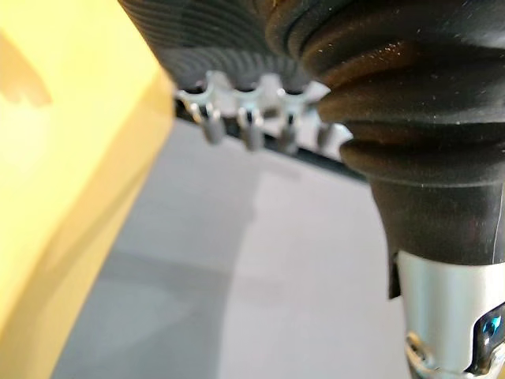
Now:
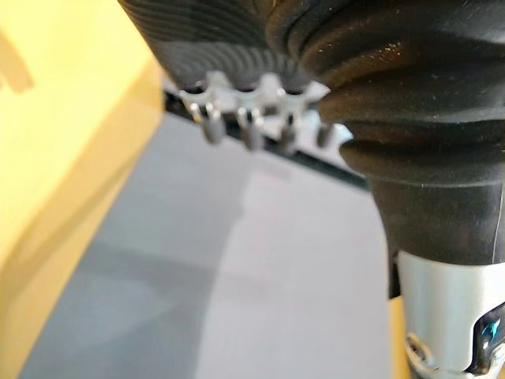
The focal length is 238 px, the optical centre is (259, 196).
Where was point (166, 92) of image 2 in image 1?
[175, 100]
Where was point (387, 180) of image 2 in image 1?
on the gripper
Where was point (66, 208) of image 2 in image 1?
[87, 217]
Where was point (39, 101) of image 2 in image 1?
[57, 115]
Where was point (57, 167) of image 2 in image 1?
[77, 178]
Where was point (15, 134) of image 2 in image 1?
[37, 148]
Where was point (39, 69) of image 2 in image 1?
[56, 84]
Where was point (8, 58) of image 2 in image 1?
[27, 74]
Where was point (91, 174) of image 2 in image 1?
[109, 183]
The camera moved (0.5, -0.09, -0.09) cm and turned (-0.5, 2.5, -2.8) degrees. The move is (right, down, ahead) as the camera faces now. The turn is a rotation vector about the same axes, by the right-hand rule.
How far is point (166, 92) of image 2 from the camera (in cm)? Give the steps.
Same point in image 1: (175, 100)
Lens distortion: small
Without the rotation = (175, 100) rotated by (0.5, -2.5, 2.8) degrees = (168, 92)
Disparity in x = 168 − 166 = 2 px, too small to triangulate
Depth by eye ≈ 49.5 cm
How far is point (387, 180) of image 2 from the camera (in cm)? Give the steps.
Same point in image 1: it moves with the camera, so can't triangulate
Depth by eye ≈ 6.2 cm
